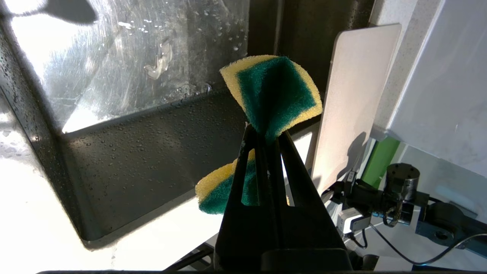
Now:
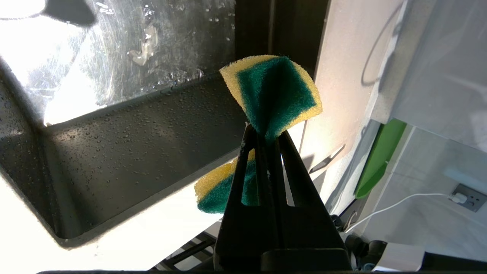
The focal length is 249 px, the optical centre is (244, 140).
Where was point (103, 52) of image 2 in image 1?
[121, 66]
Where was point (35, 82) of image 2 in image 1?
[58, 92]
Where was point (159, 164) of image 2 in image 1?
[172, 173]
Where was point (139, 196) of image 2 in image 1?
[154, 203]
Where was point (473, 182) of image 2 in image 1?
[462, 200]
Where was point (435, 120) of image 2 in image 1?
[427, 140]
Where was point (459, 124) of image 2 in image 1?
[449, 144]
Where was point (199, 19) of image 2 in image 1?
[211, 38]
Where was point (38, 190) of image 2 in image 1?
[64, 194]
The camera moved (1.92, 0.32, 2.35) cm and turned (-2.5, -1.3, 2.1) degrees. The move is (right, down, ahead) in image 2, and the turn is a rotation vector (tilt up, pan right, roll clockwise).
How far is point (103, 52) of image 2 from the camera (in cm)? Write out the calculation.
Same point in image 1: (121, 66)
Lens distortion: small
Corrected for the turn = (121, 66) rotated by (2.5, 1.3, -2.1) degrees = (124, 59)
Shift in x = 124 − 103 = 21 px
Pixels from centre = 124 − 244 = -120 px
Depth = (focal length × move right − pixels from centre × move ahead) / shift = (249 × 1.92 − (-120) × 2.35) / 21 = (478.08 − (-282)) / 21 = 760.08 / 21 = 36.2 cm
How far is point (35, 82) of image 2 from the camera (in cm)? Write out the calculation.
Same point in image 1: (58, 92)
Lens distortion: small
Corrected for the turn = (58, 92) rotated by (2.5, 1.3, -2.1) degrees = (63, 88)
Shift in x = 63 − 35 = 28 px
Pixels from centre = 63 − 244 = -181 px
Depth = (focal length × move right − pixels from centre × move ahead) / shift = (249 × 1.92 − (-181) × 2.35) / 28 = (478.08 − (-425.35)) / 28 = 903.43 / 28 = 32.3 cm
